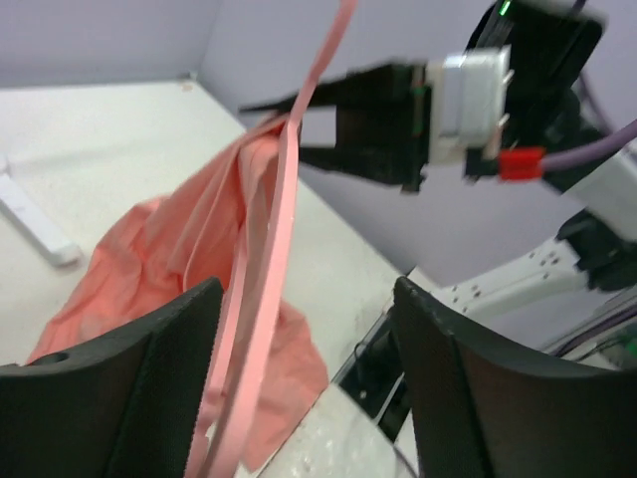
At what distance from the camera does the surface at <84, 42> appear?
Approx. 27.9 in
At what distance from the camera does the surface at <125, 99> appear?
Approx. 30.3 in
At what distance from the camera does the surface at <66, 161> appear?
Approx. 23.4 in
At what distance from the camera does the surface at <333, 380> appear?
Approx. 22.8 in
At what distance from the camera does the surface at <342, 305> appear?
Approx. 27.5 in
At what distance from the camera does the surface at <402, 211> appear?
Approx. 33.7 in
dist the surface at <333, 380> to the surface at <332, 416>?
Approx. 2.2 in
